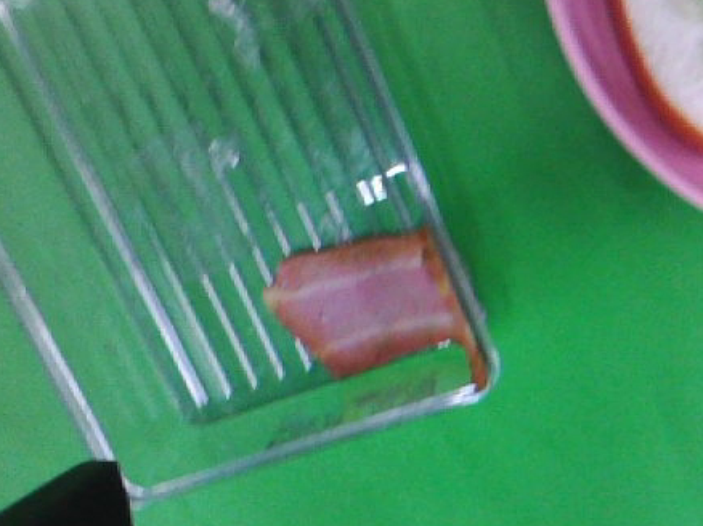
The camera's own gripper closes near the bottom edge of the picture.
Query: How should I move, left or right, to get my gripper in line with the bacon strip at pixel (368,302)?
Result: Left
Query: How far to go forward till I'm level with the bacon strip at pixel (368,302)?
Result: Approximately 16.2 cm
